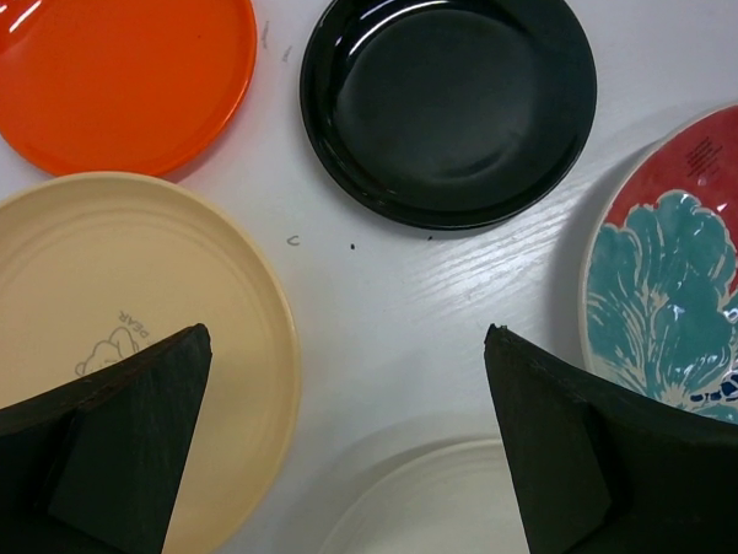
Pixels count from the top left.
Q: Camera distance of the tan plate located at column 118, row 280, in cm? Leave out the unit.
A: 25.5
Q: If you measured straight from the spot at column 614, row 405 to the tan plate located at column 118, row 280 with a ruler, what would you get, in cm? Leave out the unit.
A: 24.8
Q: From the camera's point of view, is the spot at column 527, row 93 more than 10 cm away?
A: Yep
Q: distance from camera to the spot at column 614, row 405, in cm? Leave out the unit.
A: 8.4
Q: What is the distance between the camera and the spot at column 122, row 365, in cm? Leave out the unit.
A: 11.1
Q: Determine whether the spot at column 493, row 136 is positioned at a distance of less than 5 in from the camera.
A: Nope
